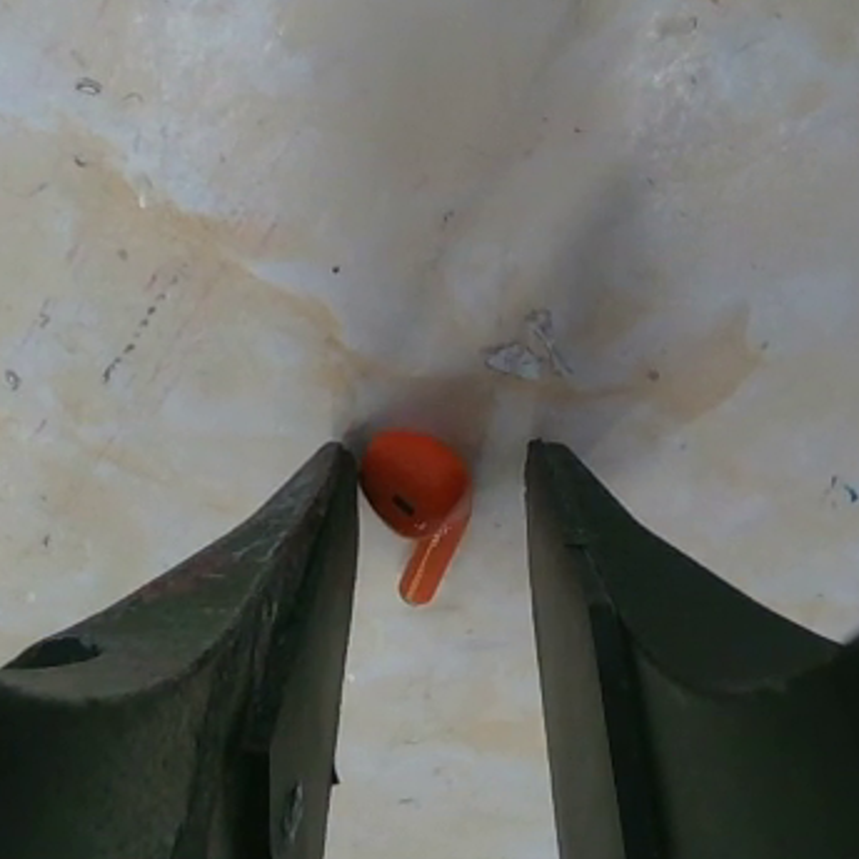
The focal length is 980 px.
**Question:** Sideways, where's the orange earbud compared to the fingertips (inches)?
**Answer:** left 0.2 inches

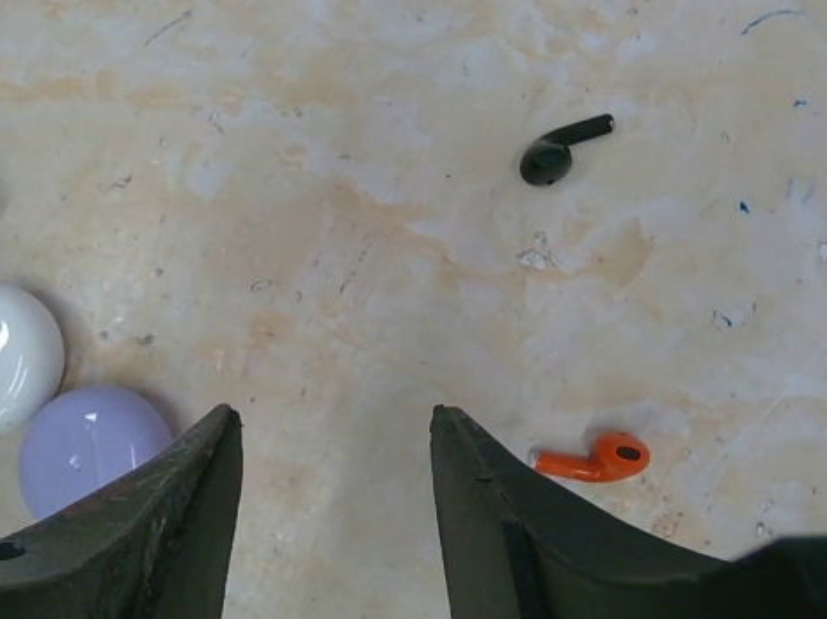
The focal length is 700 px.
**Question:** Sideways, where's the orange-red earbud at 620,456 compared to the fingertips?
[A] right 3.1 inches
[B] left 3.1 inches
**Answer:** [A]

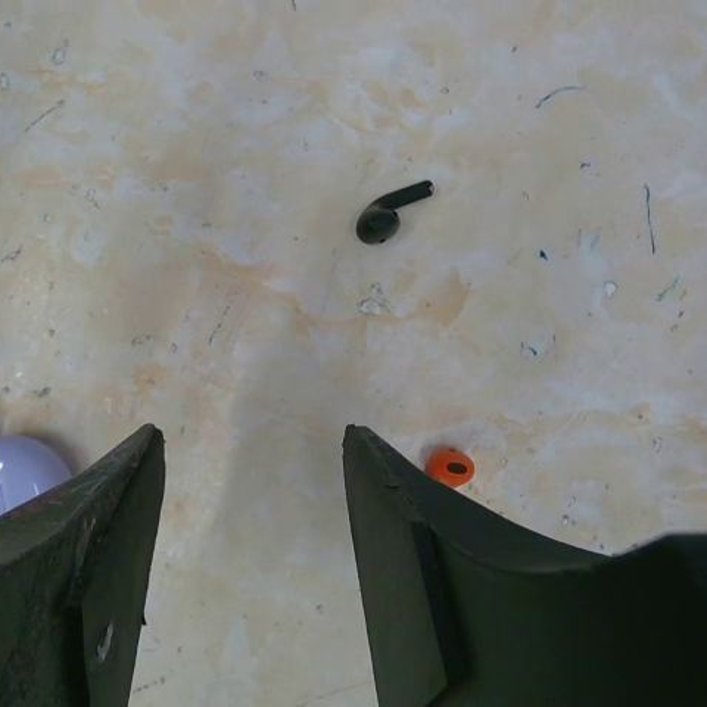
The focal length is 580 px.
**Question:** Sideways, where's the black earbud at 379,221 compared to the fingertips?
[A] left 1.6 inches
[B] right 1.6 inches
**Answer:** [B]

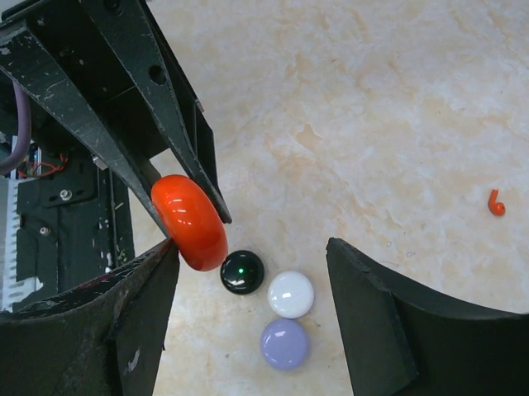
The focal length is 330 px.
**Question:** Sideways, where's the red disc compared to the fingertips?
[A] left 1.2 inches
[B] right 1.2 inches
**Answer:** [A]

